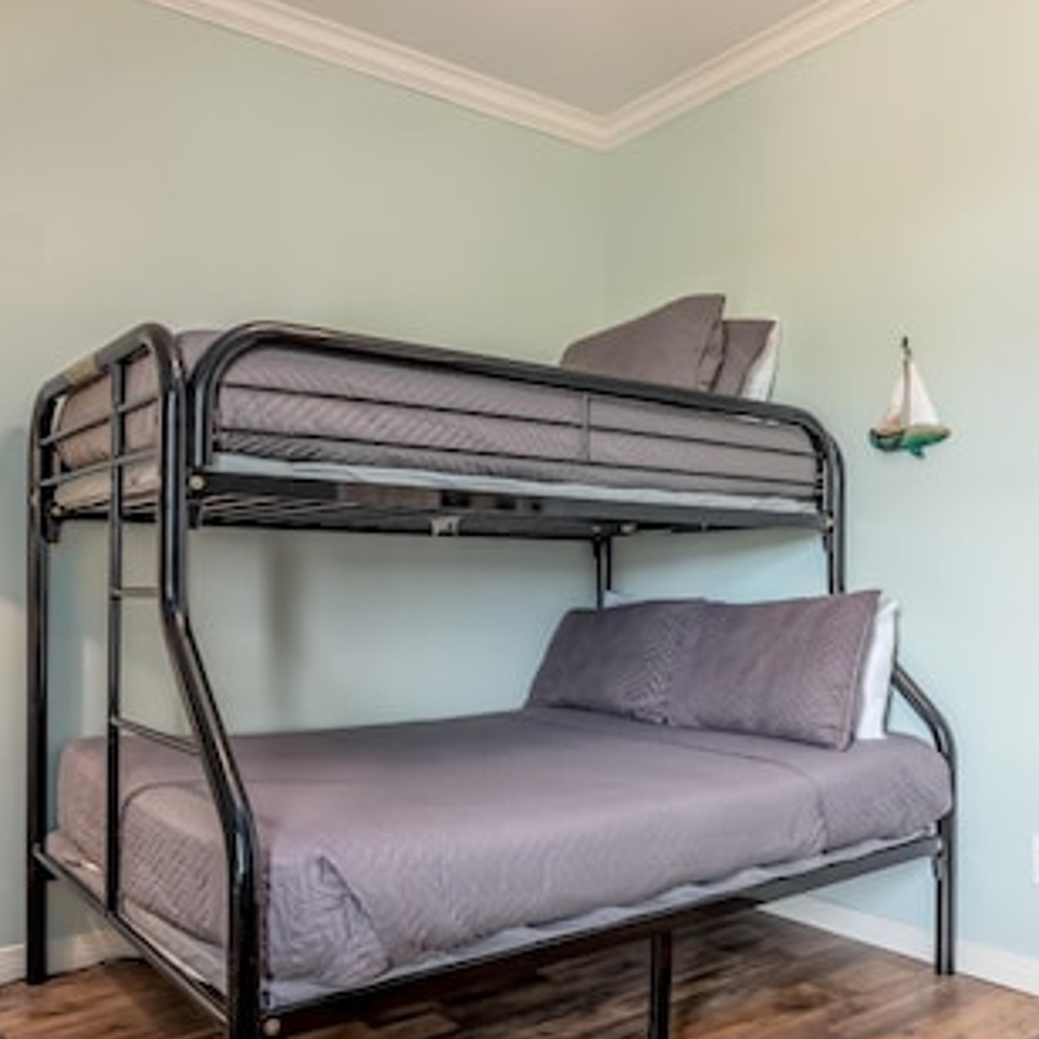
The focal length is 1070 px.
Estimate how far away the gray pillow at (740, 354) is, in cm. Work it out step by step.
Edges: (744, 318), (744, 398)
True size ≈ 20.9 cm
Size in pixels = 398 - 318 = 80 px
Distance = focal length * true size / size in pixels = 1070 * 20.9 / 80 = 279.5 cm
